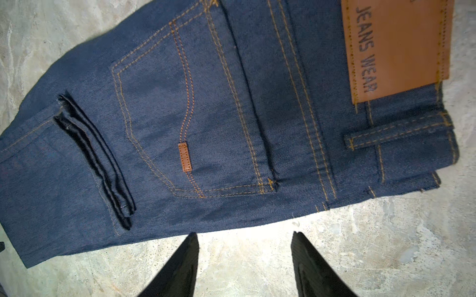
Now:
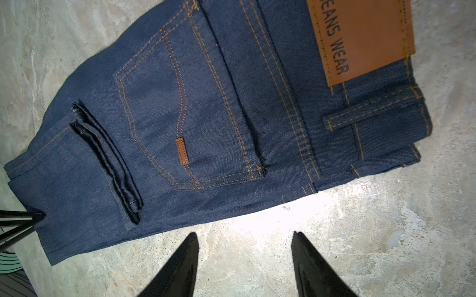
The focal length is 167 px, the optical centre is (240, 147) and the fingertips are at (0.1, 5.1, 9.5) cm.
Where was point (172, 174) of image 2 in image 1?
[171, 180]
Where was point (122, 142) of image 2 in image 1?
[115, 141]
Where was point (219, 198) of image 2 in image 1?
[224, 209]
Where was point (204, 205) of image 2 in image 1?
[206, 215]
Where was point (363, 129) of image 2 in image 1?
[386, 152]
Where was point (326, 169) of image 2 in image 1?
[343, 189]
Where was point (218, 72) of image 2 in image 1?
[233, 77]
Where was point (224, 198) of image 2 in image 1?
[229, 210]
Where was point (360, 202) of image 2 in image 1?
[376, 218]
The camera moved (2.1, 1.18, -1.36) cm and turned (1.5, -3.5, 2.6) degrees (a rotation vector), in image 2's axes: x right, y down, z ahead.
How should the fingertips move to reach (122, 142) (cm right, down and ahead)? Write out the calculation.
Match in image 1: (115, 141)
Lens distortion: small
With the camera's turn undone = (115, 141) rotated by (-1.5, 3.5, -2.6) degrees = (130, 151)
Shift in y = 151 - 142 = 9 px, too small to triangulate
Estimated depth ≈ 22.9 cm
Right of the camera = (x - centre x) · depth / focal length = (122 - 240) · 22.9 / 167 = -16.2 cm
Down from the camera = (y - centre y) · depth / focal length = (142 - 147) · 22.9 / 167 = -0.7 cm
Offset = (right, down, depth) - fingertips = (-16.2, -0.7, 22.9) - (0.1, 5.1, 9.5) = (-16.3, -5.8, 13.4) cm
Is that point where the fingertips would close? no
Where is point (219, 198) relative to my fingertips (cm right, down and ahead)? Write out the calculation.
Match in image 1: (224, 209)
Lens distortion: small
With the camera's turn undone = (224, 209) rotated by (-1.5, 3.5, -2.6) degrees = (237, 214)
Shift in x = 237 - 219 = 18 px
Pixels from centre = 237 - 240 = -3 px
Depth = (focal length · move right - pixels from centre · move ahead) / shift = (167 · 2.1 - (-3) · (-1.36)) / 18 = (350.7 - 4.08) / 18 = 346.62 / 18 = 19.3 cm
Right of the camera ≈ -2.5 cm
Down from the camera ≈ 5.5 cm
Offset = (right, down, depth) - fingertips = (-2.5, 5.5, 19.3) - (0.1, 5.1, 9.5) = (-2.6, 0.4, 9.8) cm
Is that point where the fingertips would close? no
